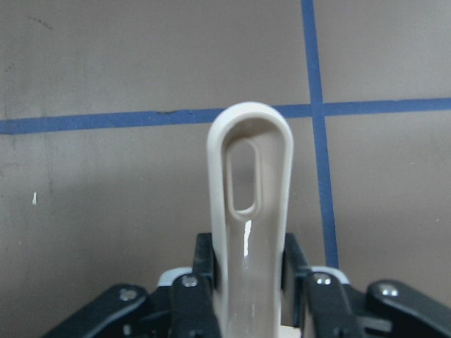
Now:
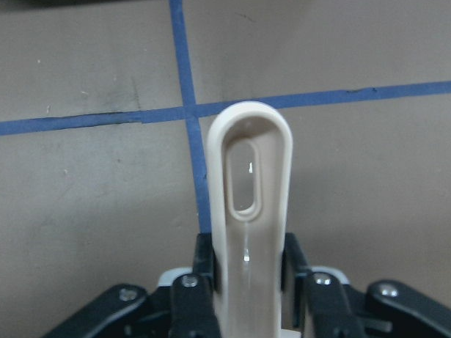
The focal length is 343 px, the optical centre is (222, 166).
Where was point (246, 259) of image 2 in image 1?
moved
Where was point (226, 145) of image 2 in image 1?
moved
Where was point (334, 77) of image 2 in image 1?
[142, 96]
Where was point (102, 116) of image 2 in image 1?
out of view
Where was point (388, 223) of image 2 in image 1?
hidden
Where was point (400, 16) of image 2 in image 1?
[223, 31]
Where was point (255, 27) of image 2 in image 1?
[51, 34]
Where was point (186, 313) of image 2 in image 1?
on the gripper
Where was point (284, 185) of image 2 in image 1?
moved
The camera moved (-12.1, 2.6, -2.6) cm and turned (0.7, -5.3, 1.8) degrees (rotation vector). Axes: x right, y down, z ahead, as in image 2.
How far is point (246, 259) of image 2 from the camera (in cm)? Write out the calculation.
Same point in image 1: it moved, so can't triangulate
Depth ≈ 15.8 cm
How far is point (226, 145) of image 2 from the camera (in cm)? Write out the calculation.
Same point in image 1: it moved, so can't triangulate
Depth ≈ 13.9 cm
